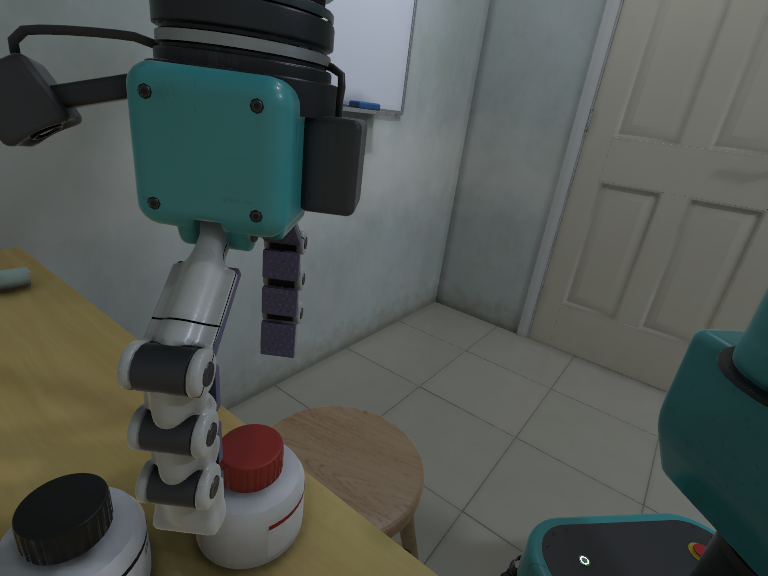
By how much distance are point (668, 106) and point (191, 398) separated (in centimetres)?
202.1

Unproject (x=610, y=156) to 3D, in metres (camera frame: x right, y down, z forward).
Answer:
(0.945, -0.549, 1.783)

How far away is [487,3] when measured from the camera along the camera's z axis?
1.909 meters

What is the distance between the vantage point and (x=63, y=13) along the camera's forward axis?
0.787 metres

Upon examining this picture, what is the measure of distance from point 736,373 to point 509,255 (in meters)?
1.756

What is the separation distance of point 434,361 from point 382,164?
867 mm

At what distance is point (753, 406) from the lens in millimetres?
465

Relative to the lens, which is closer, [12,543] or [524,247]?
[12,543]

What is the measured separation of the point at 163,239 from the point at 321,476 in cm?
73.6

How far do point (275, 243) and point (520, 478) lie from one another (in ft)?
4.331

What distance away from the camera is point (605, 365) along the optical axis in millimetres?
2000

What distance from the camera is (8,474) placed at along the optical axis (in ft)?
0.897

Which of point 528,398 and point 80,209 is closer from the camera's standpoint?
point 80,209

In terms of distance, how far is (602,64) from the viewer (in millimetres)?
1712

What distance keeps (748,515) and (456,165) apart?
1903 mm

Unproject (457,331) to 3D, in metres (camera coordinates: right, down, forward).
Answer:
(0.375, 0.222, 2.178)

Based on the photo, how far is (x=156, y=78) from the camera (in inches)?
5.04

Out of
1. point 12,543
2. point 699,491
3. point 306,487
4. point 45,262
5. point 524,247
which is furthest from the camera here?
point 524,247

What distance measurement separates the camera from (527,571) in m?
0.831

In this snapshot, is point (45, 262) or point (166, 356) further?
point (45, 262)

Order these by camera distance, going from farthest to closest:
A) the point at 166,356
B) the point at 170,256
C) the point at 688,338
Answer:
1. the point at 688,338
2. the point at 170,256
3. the point at 166,356

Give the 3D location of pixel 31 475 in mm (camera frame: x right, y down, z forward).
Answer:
(-227, 121, 275)

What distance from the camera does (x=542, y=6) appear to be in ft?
5.899
